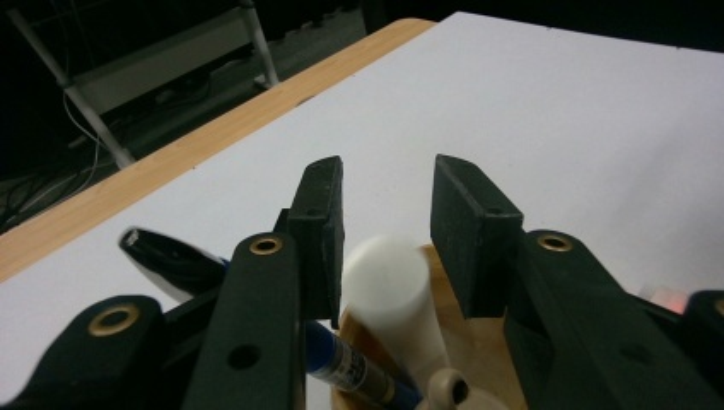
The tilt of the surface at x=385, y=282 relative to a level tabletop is 8°.
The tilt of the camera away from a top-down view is 45°.
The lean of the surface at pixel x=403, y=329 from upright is 4°.
